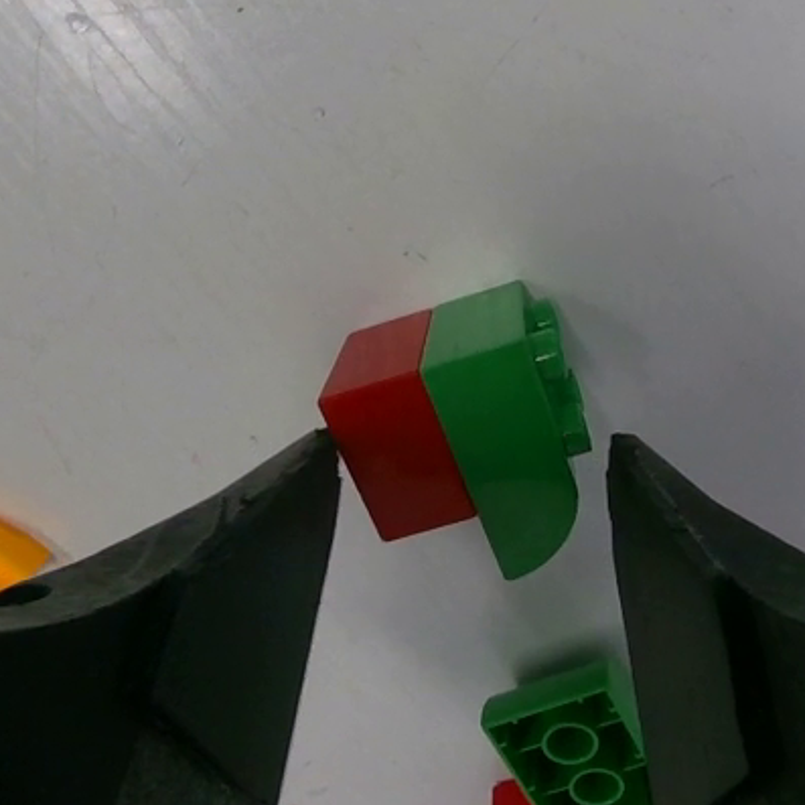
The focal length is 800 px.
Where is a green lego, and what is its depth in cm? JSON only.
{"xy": [503, 388], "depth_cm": 13.3}
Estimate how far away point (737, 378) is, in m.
0.168
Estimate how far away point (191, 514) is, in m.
0.102
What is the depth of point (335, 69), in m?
0.145
